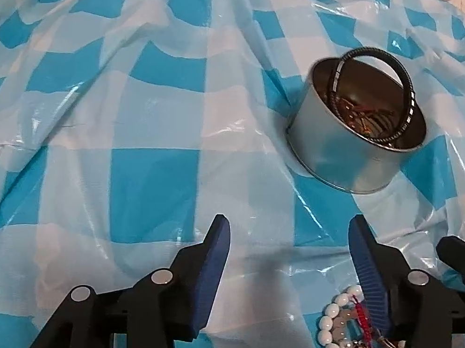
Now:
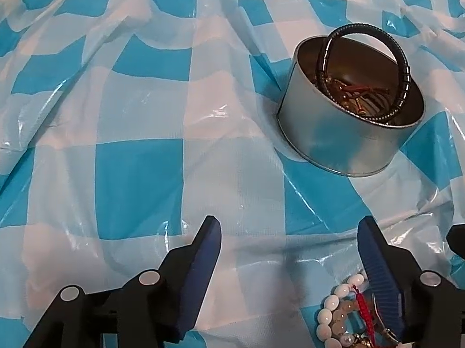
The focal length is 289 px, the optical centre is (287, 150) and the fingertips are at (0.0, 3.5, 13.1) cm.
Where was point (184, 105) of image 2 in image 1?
[201, 117]
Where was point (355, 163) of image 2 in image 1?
[359, 181]
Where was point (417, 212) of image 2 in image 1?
[413, 230]
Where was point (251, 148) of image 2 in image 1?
[264, 162]
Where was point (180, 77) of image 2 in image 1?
[196, 88]
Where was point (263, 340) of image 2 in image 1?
[268, 343]
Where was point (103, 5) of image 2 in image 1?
[119, 7]
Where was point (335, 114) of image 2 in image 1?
[342, 132]
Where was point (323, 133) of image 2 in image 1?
[330, 151]
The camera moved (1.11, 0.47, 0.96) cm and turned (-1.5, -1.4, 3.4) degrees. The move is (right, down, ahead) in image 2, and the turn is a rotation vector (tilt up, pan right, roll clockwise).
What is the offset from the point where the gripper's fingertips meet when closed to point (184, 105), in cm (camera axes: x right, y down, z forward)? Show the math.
Same point in image 1: (201, 117)
Lens distortion: too large to triangulate
Depth by eye ≈ 16.6 cm
Right of the camera ≈ -6.2 cm
Down from the camera ≈ -2.7 cm
Offset = (right, down, depth) - fingertips = (-6.2, -2.7, 16.6) - (0.0, 3.5, 13.1) = (-6.2, -6.2, 3.5) cm
Between the fingers? no
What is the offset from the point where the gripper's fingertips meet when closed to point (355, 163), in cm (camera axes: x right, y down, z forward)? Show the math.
Same point in image 1: (359, 181)
Lens distortion: small
Without the rotation = (359, 181) rotated by (1.5, 1.4, -3.4) degrees = (368, 169)
Shift in x = 368 - 355 = 13 px
Pixels from centre = 368 - 287 = 81 px
Depth = (focal length × move right - pixels from centre × move ahead) / shift = (289 × 1.11 - 81 × 0.96) / 13 = (320.79 - 77.76) / 13 = 243.03 / 13 = 18.7 cm
Right of the camera = (x - centre x) × depth / focal length = (355 - 287) × 18.7 / 289 = 4.4 cm
Down from the camera = (y - centre y) × depth / focal length = (163 - 150) × 18.7 / 289 = 0.8 cm
Offset = (right, down, depth) - fingertips = (4.4, 0.8, 18.7) - (0.0, 3.5, 13.1) = (4.4, -2.7, 5.6) cm
Between the fingers? no
